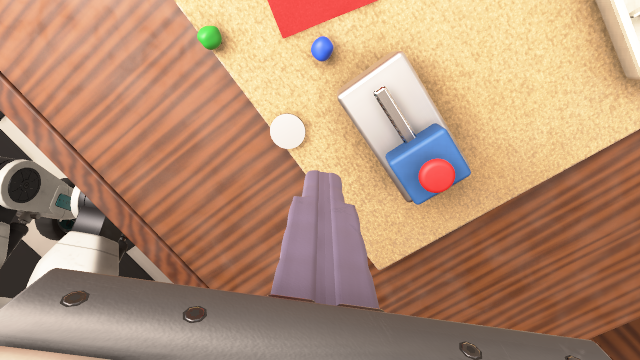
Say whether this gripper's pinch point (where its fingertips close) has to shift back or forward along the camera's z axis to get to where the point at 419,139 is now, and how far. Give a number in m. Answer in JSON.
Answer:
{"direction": "forward", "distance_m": 0.075}

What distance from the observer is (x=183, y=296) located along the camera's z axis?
72 millimetres

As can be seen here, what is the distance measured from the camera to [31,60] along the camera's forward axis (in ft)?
1.180

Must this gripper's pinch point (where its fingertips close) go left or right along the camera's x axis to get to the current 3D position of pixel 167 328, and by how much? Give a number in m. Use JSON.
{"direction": "left", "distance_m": 0.030}

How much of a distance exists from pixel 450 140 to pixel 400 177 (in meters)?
0.050

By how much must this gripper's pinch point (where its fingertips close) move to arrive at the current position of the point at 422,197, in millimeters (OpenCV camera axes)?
(90, 9, 83)

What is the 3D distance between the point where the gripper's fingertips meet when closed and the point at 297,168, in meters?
0.184

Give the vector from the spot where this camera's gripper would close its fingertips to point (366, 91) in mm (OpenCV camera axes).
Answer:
(41, -85, 86)

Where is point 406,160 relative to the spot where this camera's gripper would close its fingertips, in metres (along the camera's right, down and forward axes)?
(0.073, -0.022, 0.072)

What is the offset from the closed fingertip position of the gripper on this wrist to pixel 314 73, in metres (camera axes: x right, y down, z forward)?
(-0.006, -0.115, 0.130)

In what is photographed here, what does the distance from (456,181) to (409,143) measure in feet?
0.169

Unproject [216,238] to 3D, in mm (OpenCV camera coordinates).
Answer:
(-134, 76, 427)

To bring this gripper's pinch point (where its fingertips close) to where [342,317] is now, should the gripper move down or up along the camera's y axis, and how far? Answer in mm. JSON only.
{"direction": "down", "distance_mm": 25}

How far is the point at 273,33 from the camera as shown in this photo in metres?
0.327

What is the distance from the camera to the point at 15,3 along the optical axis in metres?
0.340

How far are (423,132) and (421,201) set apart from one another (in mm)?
61

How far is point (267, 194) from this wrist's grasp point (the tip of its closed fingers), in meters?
0.205

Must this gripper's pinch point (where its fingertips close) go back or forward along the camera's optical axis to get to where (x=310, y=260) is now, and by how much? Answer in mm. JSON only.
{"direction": "back", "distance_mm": 97}

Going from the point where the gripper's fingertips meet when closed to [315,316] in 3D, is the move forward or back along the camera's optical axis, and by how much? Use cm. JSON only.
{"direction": "back", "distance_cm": 13.5}

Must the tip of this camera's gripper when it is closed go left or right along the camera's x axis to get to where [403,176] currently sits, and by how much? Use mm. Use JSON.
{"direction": "right", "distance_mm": 71}
